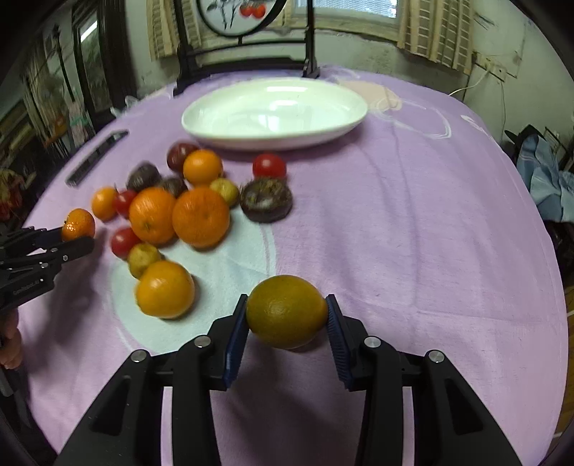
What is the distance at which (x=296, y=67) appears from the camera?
385mm

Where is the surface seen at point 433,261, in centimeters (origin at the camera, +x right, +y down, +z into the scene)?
(11.5, 1.4, 14.8)

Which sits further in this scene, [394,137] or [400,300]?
[394,137]

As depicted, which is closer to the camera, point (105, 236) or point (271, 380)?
point (271, 380)

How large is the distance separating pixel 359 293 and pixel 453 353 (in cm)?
8.5

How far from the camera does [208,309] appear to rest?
13.7 cm

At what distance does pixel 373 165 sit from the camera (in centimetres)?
21.5

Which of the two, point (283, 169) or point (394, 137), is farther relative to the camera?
point (394, 137)

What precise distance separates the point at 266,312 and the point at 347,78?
0.523 m

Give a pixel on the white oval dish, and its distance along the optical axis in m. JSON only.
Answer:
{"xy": [274, 111], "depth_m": 0.290}

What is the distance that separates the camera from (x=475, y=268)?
139 mm

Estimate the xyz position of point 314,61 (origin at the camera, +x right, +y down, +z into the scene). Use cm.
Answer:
(6.0, -42.6, 37.9)

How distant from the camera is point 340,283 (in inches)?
5.68

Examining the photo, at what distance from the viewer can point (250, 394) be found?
106 millimetres

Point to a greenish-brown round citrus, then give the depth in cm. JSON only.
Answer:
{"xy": [286, 311], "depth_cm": 9.4}

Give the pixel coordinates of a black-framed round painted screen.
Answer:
(248, 21)

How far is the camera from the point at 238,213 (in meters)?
0.182

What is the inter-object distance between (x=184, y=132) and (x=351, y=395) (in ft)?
1.199

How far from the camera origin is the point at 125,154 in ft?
0.876

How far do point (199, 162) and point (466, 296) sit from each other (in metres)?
0.254
